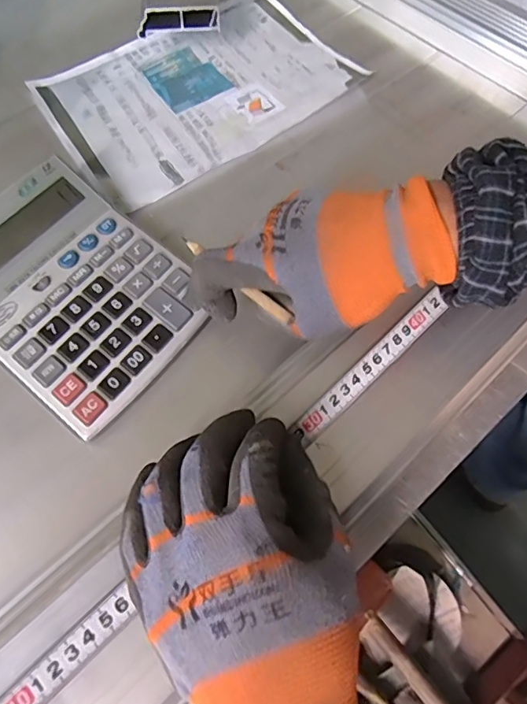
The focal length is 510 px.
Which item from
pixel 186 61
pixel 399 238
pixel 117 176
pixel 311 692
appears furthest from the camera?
pixel 186 61

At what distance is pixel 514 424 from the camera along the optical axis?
0.691 m

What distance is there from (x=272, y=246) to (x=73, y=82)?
0.360 meters

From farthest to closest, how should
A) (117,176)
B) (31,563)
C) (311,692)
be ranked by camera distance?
(117,176)
(31,563)
(311,692)

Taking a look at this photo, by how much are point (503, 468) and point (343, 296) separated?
59.6cm

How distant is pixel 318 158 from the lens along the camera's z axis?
1.499ft

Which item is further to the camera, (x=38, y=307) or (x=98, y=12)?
(x=98, y=12)

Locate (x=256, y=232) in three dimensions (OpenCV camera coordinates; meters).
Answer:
(-0.005, -0.074, 0.305)

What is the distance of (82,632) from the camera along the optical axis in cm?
28.6

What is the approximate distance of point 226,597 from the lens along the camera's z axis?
0.774 feet

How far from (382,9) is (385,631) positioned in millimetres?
766

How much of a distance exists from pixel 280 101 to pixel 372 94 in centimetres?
9.9

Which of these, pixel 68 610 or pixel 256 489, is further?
pixel 68 610

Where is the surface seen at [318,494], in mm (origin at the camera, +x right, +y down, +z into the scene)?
(28, 71, 282)

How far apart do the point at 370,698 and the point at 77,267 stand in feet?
2.126

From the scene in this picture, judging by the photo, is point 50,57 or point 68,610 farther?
point 50,57

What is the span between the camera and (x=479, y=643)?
763 mm

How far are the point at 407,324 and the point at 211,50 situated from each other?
382mm

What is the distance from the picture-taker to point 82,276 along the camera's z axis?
38.7cm

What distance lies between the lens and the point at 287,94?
1.593 ft

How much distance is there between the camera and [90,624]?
287 millimetres

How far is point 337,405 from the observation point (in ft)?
1.078

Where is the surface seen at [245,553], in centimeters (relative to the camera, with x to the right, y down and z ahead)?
(-0.8, 8.3, 23.6)
